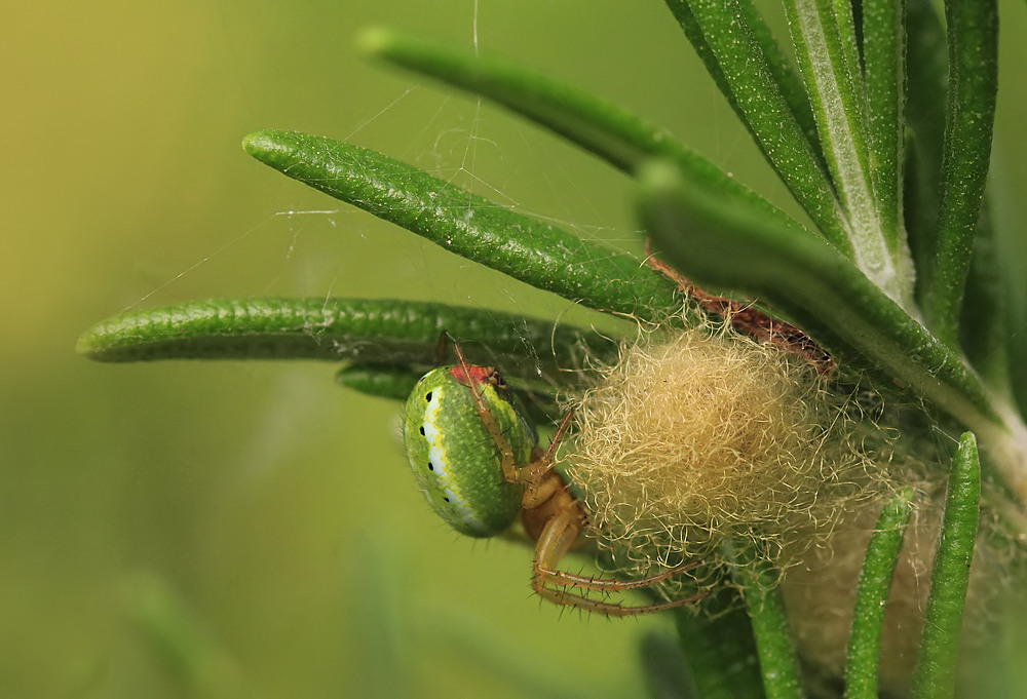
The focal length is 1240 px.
> Report the point-to-point distance between the green spider @ (504, 478) and the green needle leaf @ (341, 336).
0.7 cm.
> How far back from the lens is the green needle leaf @ (341, 336)?
3.3 cm.
> Where along the depth axis is the green spider, counting from the camera?
3.7 cm.
